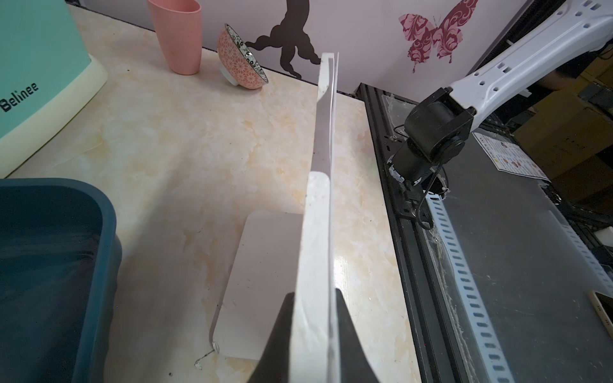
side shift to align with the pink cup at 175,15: Left: 21.1 cm.
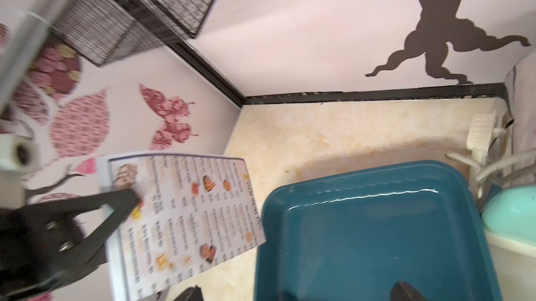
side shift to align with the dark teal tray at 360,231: Right: 11.4 cm.
